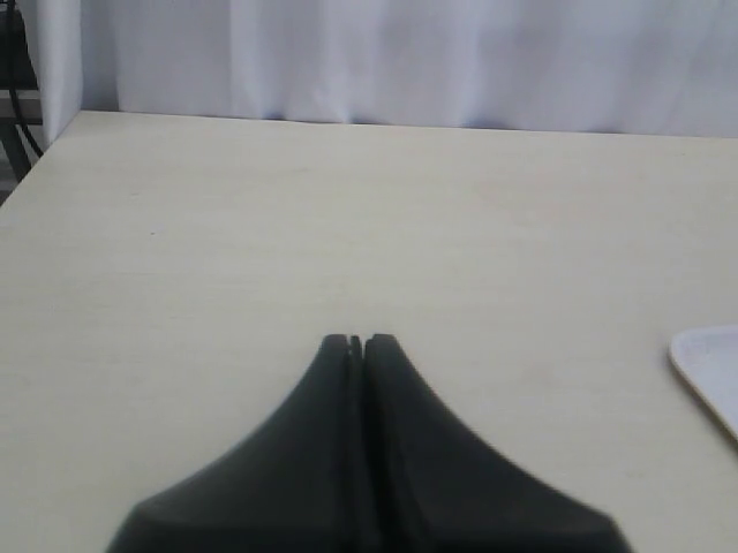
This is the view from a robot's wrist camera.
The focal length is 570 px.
Give the depth of the surface at (46, 247) relative to the camera. Report lengths in meters.
0.446
Who's closer to the camera, the surface at (589, 69) or the surface at (480, 525)?
surface at (480, 525)
How much is the distance from the surface at (137, 479) to the surface at (46, 247) (meters)?
0.239
I need the actual distance from the surface at (407, 216) to the surface at (480, 525), not the on-screen one. Report lengths in meters.
0.459
Find the distance between the surface at (137, 479) and the camera. Report lengths in meters.
0.288
closest to cam between the surface at (181, 76) and the surface at (669, 413)?
surface at (669, 413)
